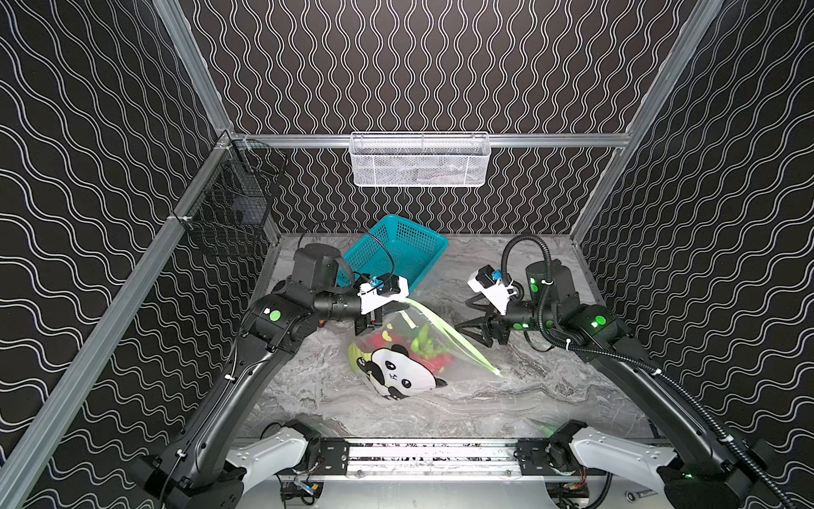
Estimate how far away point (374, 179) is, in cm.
91.8
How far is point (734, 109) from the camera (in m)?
0.65
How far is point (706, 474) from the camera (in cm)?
40.1
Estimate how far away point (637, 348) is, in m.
0.46
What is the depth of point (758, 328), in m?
0.59
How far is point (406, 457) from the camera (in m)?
0.77
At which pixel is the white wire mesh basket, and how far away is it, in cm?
(420, 159), 104.3 cm
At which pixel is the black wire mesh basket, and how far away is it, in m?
(225, 214), 0.955 m
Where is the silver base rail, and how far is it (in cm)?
(340, 460), 75.5 cm
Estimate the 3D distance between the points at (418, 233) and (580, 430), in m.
0.73
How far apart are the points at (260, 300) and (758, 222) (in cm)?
88.7
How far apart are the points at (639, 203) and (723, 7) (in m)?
0.44
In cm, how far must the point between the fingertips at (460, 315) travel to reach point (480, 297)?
5.7
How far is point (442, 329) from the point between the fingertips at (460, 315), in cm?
7.1
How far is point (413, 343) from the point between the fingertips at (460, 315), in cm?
11.7
